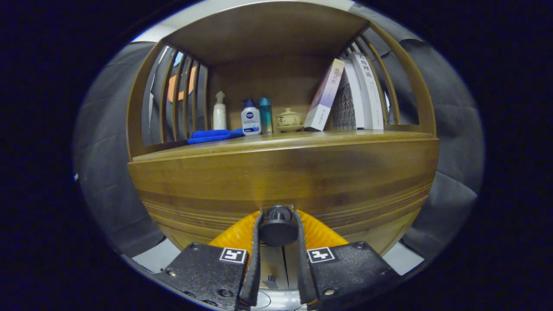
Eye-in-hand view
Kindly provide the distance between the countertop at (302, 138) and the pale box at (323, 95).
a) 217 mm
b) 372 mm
a
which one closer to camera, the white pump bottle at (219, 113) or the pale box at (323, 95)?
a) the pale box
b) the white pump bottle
a
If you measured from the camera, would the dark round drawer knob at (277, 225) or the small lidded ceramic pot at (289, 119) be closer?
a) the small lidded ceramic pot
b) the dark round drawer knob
b
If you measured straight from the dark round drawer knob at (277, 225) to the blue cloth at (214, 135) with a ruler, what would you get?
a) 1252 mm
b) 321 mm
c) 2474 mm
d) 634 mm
b
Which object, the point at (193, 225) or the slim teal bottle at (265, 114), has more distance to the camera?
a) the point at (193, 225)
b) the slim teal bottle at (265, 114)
b
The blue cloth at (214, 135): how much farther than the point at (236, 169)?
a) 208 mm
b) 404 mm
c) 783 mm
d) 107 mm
a
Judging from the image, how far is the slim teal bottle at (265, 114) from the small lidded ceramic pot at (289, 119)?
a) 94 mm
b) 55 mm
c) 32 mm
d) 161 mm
a
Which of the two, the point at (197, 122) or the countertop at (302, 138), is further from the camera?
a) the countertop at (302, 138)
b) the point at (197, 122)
b
